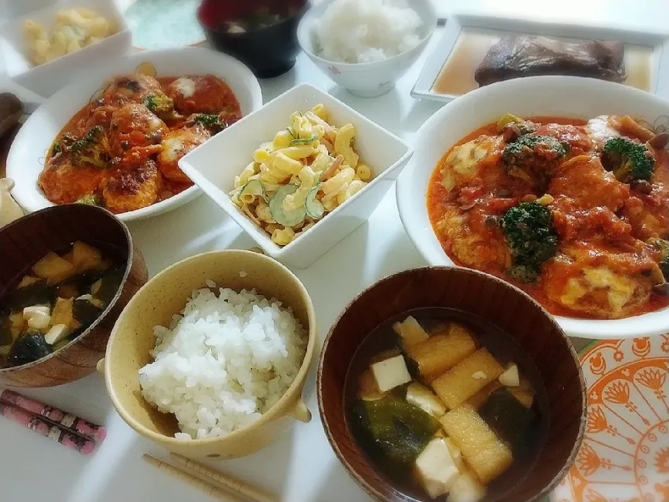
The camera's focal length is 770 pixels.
In terms of distance from the camera, by what margin does the surface at (x=378, y=70) exceed the yellow egg pasta @ (x=301, y=176), in mm? A rough figure will do.
91
Find the distance between the square white bowl @ (x=265, y=127) and the camera. In mm, please. A rough figure will do.
546
How much is the distance from the green vegetable piece @ (x=393, y=428) to the yellow egg pasta @ (x=301, y=176), in mm? A rough figure will do.
176
how much farther is the white plate @ (x=88, y=87) compared to the surface at (x=649, y=411)
In mm, please. A rough figure will do.
213
Does the green vegetable piece @ (x=393, y=428) sit beyond the 650 mm mark from the camera?
no
Depth estimate for the surface at (x=350, y=255), please. In mm, please. A rough figure will do.
525
Quick one: depth of the surface at (x=262, y=353), in mm? A rough figure will do.
418
How far apart, point to point, are the square white bowl @ (x=265, y=127) and the white plate @ (x=88, y=87), in mm? A rough figure will do.
189
